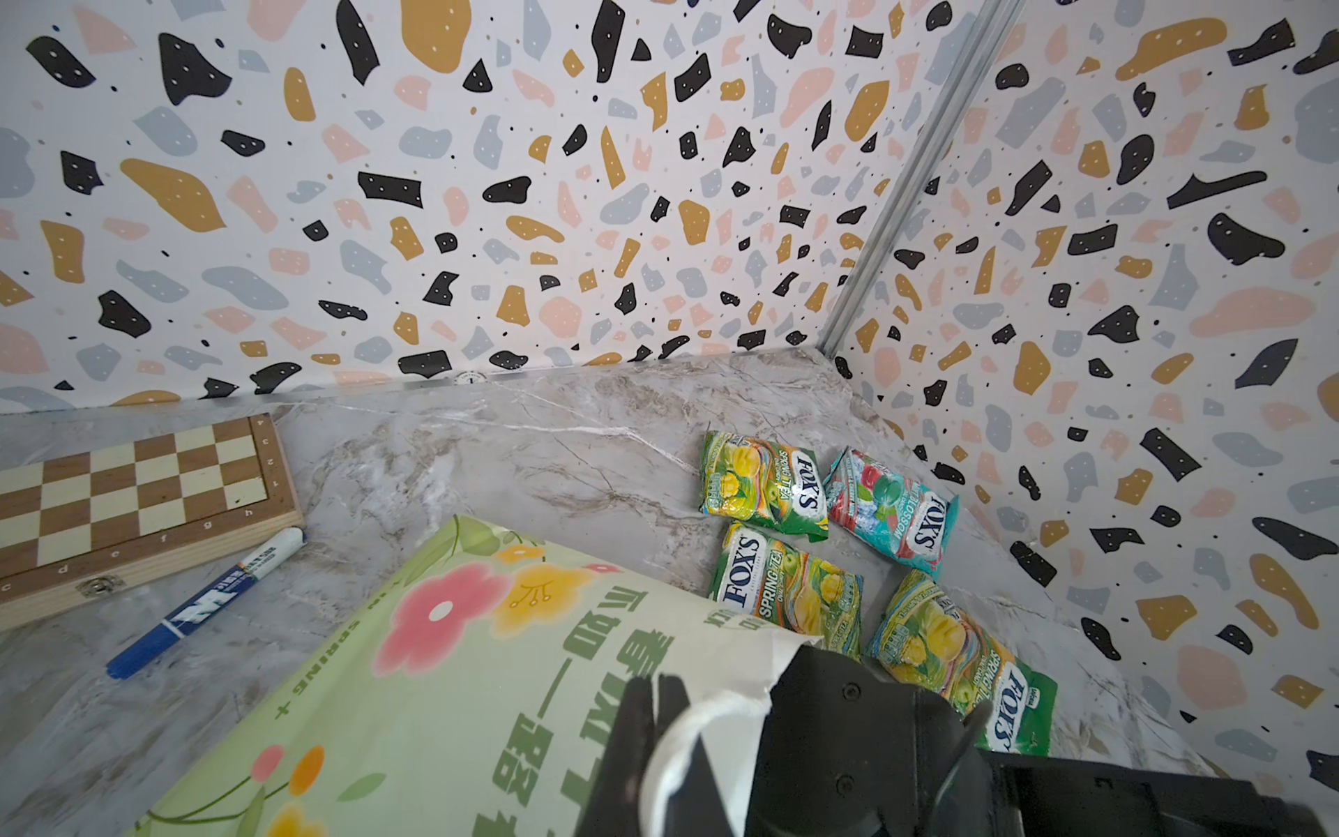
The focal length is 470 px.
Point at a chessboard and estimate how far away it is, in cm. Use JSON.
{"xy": [118, 515], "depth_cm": 35.2}
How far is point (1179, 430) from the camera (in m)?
0.494
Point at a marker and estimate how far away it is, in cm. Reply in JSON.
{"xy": [234, 582], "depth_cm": 35.1}
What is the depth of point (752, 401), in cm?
68.3
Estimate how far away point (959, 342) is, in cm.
67.8
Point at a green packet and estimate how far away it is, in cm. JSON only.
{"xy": [783, 585], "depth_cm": 44.5}
